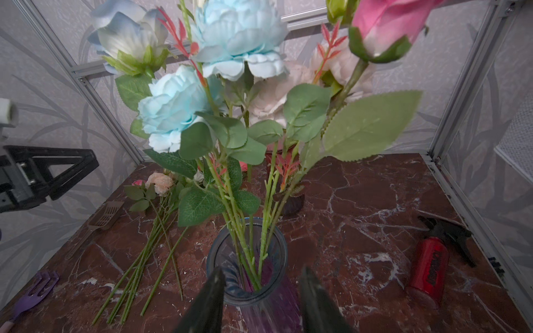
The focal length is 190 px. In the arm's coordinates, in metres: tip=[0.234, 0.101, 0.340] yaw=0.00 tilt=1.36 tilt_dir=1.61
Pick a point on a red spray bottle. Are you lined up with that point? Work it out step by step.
Red spray bottle: pixel (424, 288)
Spot straight below the gripper: below the image
Error right in the image ≈ 0.219 m
Error up in the image ≈ 0.078 m
Image right, in the arm's axes = (cos(yaw), sin(yaw)) = (cos(0.00), sin(0.00)) = (1.000, 0.000)
Image up, in the arm's axes = (-sin(yaw), cos(yaw)) = (0.000, 1.000)
Move = error right × image right + error up × image up = 0.219 × (1.000, 0.000) + 0.078 × (0.000, 1.000) = (0.219, 0.078) m
Target = tip + move = (0.234, 0.101) + (0.219, 0.078) = (0.453, 0.179) m
Length of the move = √(0.219² + 0.078²) = 0.232 m
Lined up (within 0.02 m)? 0.232 ≥ 0.02, so no
